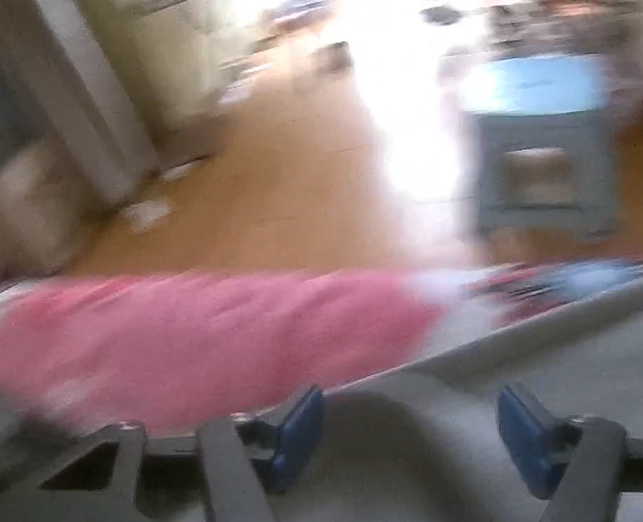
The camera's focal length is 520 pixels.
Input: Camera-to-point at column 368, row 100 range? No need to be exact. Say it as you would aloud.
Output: one hundred fifty-two centimetres
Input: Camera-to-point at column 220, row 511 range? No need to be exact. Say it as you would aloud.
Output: seven centimetres
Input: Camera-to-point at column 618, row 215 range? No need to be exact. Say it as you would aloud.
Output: eighty-six centimetres
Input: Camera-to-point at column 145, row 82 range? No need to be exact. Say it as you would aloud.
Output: one hundred sixty-seven centimetres
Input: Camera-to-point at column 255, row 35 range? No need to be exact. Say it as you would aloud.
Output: two hundred fourteen centimetres
